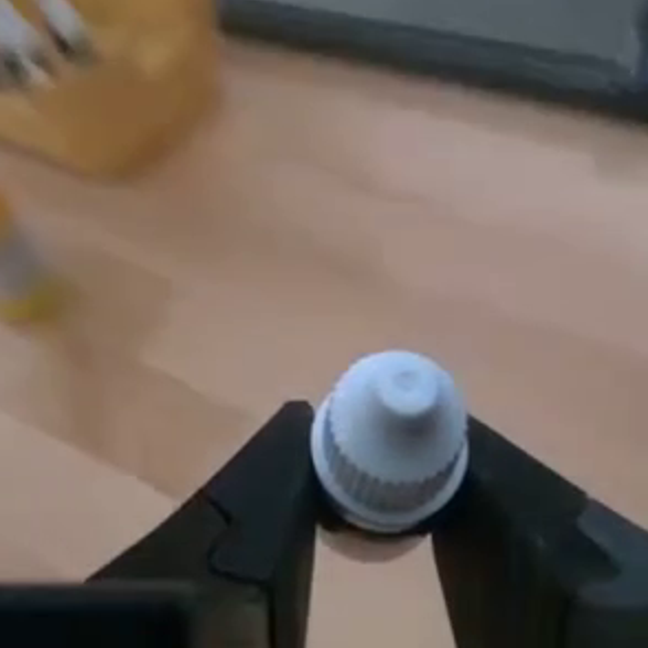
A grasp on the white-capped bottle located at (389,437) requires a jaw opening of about 1.8 cm.
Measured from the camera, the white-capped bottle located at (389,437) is 7.6 cm away.
